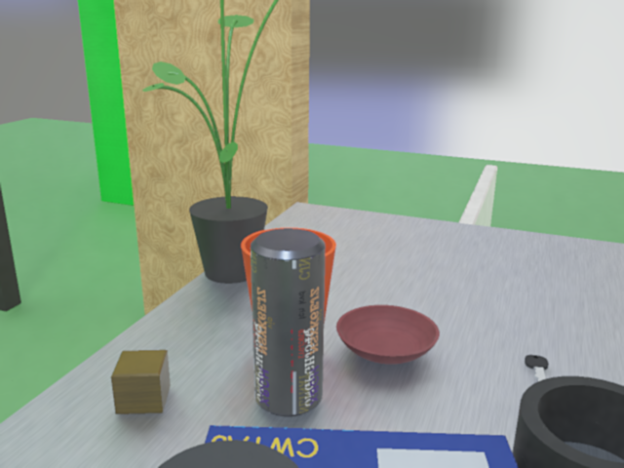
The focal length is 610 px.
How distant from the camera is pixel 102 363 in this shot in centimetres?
52.5

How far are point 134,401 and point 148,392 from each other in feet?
0.044

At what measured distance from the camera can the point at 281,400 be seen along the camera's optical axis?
44.9cm

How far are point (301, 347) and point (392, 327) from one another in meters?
0.161

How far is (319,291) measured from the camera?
1.415 ft

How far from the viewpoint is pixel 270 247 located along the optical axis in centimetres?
41.8

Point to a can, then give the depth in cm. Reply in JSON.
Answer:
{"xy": [288, 320], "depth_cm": 42.6}

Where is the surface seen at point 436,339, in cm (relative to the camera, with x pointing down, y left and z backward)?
(9.0, -10.6, -52.3)

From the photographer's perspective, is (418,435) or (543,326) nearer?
(418,435)

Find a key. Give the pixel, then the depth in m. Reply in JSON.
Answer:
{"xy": [537, 365], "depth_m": 0.522}

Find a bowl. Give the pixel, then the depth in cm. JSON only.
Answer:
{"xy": [387, 333], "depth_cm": 56.7}

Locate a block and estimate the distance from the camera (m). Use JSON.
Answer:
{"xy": [140, 381], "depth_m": 0.449}

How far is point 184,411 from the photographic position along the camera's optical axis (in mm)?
463

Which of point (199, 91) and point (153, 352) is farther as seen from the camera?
point (199, 91)

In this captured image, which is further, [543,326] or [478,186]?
[478,186]

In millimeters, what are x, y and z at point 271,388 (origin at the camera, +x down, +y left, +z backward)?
(113, 30, -449)

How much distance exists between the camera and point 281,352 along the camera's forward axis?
1.427 feet

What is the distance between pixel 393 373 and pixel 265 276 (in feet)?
0.537

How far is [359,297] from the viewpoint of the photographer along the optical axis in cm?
64.5

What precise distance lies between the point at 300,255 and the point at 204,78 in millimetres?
1506

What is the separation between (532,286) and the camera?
2.217 feet
